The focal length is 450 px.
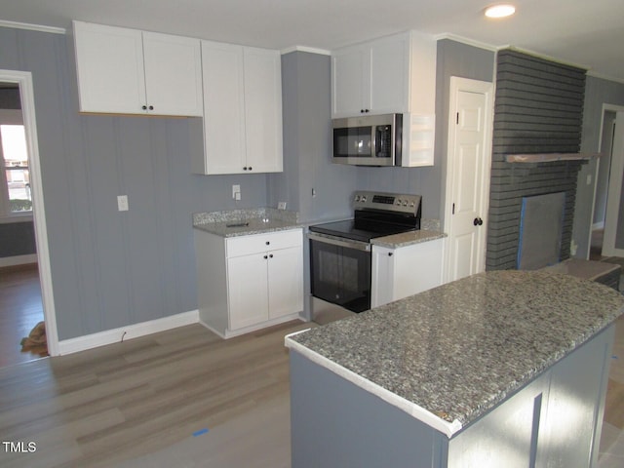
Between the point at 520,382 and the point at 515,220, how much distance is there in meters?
3.19

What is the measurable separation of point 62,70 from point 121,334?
202cm

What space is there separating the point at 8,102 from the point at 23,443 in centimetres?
499

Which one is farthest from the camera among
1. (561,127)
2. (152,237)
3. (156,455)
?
(561,127)

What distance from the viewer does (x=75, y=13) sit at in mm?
2740

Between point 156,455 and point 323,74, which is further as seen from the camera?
point 323,74

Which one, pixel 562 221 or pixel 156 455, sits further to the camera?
pixel 562 221

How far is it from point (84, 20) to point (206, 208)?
1.64 metres

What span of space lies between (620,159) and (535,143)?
280cm

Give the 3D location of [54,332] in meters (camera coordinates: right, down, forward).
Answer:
(-1.90, 0.73, 3.31)

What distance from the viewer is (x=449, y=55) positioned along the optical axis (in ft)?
11.1

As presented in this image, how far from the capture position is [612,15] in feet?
9.43

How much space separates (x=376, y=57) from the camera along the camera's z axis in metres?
3.44

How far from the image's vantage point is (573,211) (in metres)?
4.95

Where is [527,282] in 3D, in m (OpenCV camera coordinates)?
(1.00, 0.22, 2.09)

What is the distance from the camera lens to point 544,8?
272 centimetres

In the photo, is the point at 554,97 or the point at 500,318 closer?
the point at 500,318

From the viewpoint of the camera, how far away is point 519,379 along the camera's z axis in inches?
47.5

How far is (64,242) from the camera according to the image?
3283mm

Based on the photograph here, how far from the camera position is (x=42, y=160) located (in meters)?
3.13

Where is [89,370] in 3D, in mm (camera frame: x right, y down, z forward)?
(-1566, 956, 3152)

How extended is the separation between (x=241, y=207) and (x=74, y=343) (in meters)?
1.74

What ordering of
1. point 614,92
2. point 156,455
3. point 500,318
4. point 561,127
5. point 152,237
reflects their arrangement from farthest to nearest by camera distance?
point 614,92
point 561,127
point 152,237
point 156,455
point 500,318
